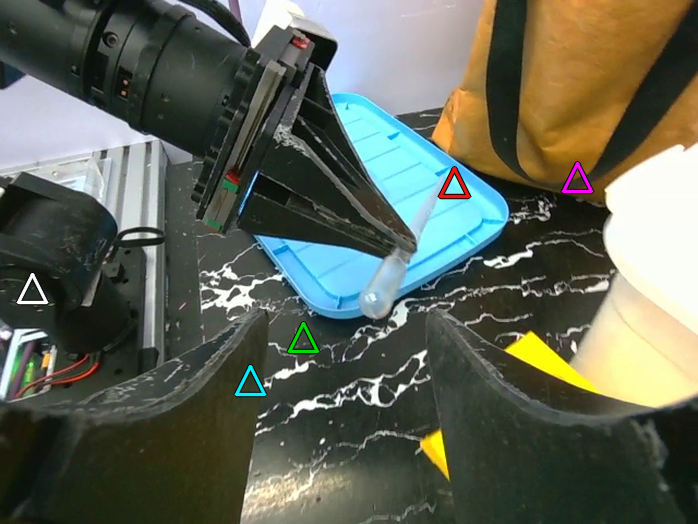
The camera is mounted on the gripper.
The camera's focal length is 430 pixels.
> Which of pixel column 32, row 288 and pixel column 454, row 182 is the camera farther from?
Farther: pixel column 454, row 182
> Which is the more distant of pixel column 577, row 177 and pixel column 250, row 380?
Pixel column 577, row 177 is more distant.
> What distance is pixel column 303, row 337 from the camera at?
Close to 37.5cm.
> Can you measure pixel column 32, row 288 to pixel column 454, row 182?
Close to 40.5cm.
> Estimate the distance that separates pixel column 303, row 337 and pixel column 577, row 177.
Approximately 30.4cm.
